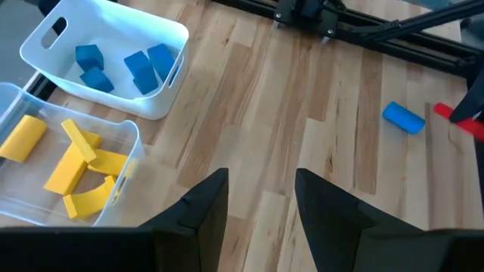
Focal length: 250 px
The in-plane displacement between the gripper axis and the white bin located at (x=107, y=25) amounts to 23.9 cm left and 9.5 cm up.
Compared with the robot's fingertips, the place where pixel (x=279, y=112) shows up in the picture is higher.
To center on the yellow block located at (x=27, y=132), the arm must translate left.
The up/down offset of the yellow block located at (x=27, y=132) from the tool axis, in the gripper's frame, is 5.0 cm down.
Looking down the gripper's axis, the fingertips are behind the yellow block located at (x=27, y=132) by 21.5 cm.
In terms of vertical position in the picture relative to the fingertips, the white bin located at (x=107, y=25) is further up.
